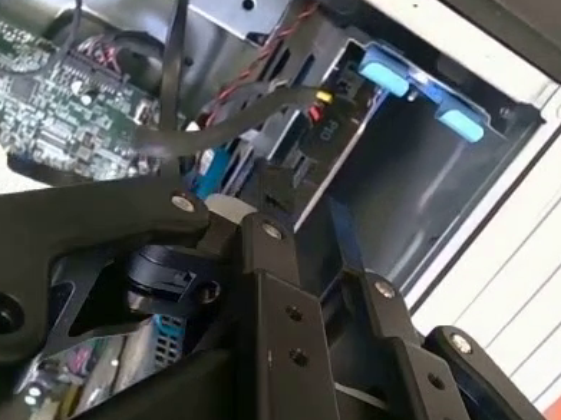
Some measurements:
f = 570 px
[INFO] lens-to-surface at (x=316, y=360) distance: 83 mm
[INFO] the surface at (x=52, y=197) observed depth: 91 mm
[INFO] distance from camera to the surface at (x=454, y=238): 203 mm
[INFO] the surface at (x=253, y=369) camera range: 77 mm
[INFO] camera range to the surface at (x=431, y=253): 212 mm
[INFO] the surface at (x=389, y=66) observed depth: 181 mm
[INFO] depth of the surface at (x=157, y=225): 101 mm
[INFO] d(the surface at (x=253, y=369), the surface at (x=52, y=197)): 43 mm
